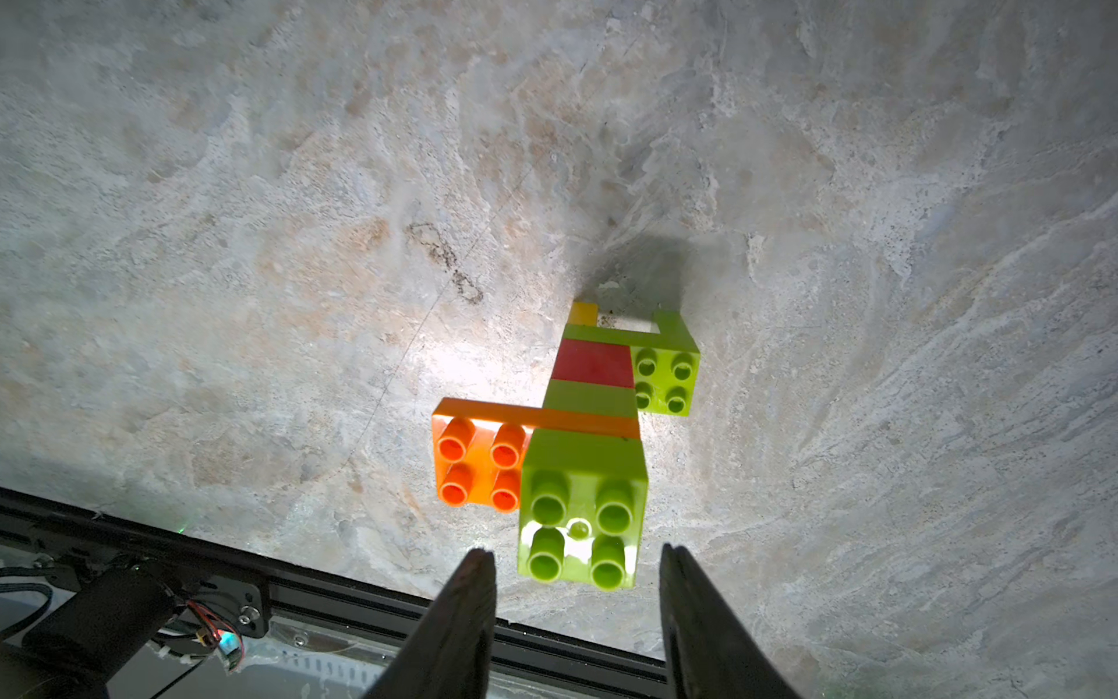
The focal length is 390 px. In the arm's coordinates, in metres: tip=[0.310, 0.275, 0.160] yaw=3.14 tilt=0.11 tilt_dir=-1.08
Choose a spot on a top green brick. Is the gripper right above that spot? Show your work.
Top green brick: at (580, 521)
Going straight down, the gripper lands at: (574, 529)
Gap right in the image ≈ 0.002 m
Gap up in the image ≈ 0.002 m
Image right, in the arm's axes = (cos(yaw), sin(yaw)) = (cos(3.14), sin(3.14)) = (-1.000, 0.002)
Image up, in the arm's axes = (-sin(yaw), cos(yaw)) = (-0.002, -1.000)
Move = gap right × image right + gap up × image up = 0.002 × (-1.000, 0.002) + 0.002 × (-0.002, -1.000) = (-0.002, -0.002) m
Goal = tip + move = (0.310, 0.275) + (-0.002, -0.002) = (0.308, 0.273) m
Distance to move = √((-0.002)² + (-0.002)²) = 0.003 m
Lined up (within 0.02 m)? 0.003 < 0.02, so yes
